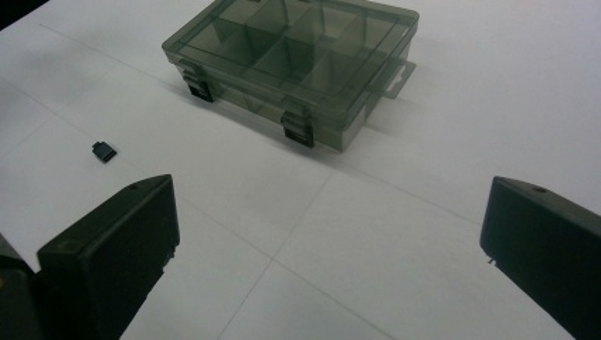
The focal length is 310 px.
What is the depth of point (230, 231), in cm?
23.3
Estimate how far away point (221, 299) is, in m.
0.208
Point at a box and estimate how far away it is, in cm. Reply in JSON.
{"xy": [301, 60], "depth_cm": 29.0}
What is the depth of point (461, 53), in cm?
29.2
